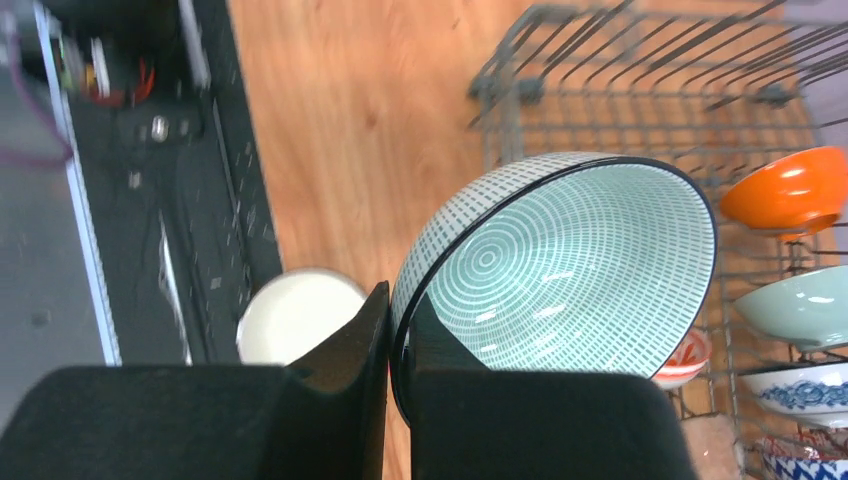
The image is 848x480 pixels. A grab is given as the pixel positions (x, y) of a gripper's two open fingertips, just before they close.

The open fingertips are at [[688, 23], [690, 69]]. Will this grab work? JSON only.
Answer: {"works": true}

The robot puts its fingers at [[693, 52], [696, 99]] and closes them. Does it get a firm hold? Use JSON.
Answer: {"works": false, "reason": "finger_hits_object"}

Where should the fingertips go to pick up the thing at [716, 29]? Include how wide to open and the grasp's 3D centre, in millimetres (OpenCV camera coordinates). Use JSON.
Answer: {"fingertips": [[685, 31], [698, 56]], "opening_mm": 30, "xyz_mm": [291, -207, 456]}

